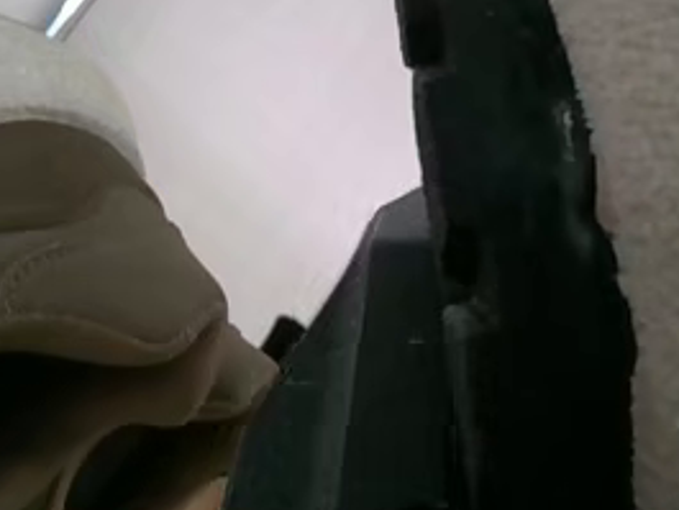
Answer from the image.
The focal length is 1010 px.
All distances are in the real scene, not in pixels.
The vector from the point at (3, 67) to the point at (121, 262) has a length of 6.6 centimeters.
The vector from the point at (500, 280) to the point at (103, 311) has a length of 18.1 centimeters.
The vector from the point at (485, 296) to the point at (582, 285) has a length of 0.6 centimeters.
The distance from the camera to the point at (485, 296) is 6.5 centimeters.
